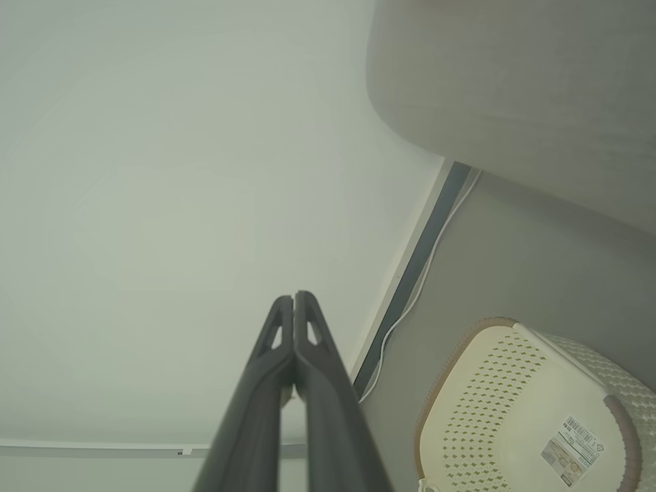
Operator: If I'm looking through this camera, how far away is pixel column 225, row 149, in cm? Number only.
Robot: 61.1
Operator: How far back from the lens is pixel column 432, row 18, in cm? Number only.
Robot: 29.2
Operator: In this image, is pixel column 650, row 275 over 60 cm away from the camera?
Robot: No.
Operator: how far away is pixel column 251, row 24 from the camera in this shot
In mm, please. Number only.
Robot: 543
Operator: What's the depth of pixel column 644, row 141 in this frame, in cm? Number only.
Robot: 15.6
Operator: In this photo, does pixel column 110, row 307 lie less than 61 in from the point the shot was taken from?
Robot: Yes.
